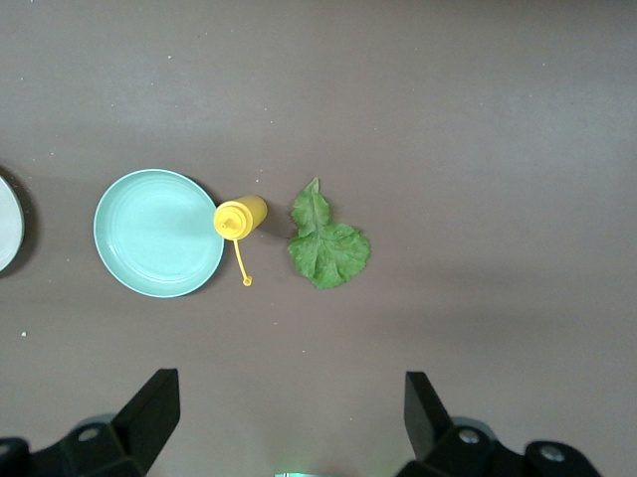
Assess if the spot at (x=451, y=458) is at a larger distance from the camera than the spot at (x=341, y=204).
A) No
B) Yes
A) No
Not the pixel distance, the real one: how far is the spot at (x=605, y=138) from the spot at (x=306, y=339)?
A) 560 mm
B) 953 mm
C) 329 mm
A) 560 mm
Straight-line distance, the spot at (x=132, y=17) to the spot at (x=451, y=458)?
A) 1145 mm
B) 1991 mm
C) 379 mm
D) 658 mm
D) 658 mm
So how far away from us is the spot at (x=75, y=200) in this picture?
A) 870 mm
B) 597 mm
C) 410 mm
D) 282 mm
B) 597 mm
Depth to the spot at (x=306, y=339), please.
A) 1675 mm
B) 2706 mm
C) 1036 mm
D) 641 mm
D) 641 mm
